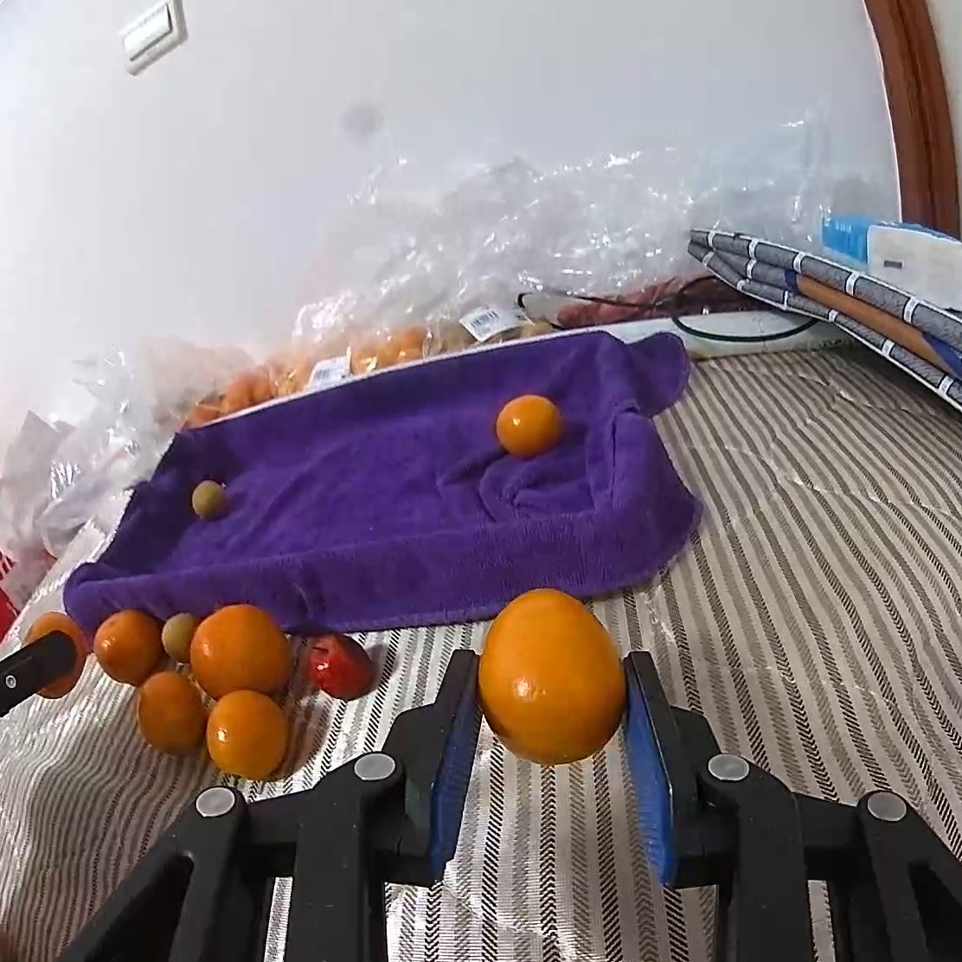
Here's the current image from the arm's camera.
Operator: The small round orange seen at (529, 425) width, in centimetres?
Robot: 3.5cm
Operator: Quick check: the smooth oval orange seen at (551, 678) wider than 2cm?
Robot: yep
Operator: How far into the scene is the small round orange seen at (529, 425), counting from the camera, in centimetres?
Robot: 27.0cm
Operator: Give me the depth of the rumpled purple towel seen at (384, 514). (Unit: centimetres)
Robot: 27.1cm
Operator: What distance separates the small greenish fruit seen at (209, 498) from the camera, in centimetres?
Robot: 30.9cm
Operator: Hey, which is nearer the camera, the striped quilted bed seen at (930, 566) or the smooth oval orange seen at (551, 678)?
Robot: the smooth oval orange
